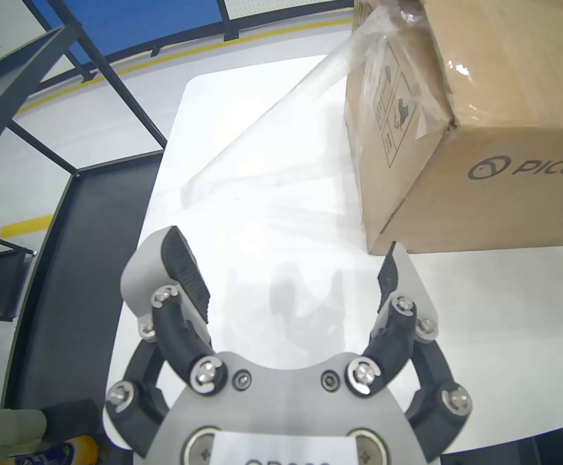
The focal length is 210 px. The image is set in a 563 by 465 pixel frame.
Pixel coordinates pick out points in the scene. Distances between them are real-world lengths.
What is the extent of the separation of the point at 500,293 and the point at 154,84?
7.711ft

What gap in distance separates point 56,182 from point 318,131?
174.6 centimetres

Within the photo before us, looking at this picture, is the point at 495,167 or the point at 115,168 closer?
the point at 495,167

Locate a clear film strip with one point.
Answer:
[272, 145]

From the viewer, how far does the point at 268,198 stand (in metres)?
0.28

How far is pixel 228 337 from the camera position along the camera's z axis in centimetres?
21.2

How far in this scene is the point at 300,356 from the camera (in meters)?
0.20

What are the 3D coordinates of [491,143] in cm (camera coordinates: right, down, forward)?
(9.4, -4.1, 8.8)

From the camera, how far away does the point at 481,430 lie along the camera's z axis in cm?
15.2

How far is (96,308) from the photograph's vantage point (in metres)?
0.47

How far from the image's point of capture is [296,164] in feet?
0.97

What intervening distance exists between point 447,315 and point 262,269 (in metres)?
0.19

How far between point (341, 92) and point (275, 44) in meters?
1.83

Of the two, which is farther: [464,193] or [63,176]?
[63,176]

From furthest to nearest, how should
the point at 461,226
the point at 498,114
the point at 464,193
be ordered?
the point at 461,226
the point at 464,193
the point at 498,114

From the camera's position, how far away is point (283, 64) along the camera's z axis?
1.318 feet

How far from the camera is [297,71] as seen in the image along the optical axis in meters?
0.39

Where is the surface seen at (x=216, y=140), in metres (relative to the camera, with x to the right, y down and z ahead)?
(-0.112, -0.152, 0.339)
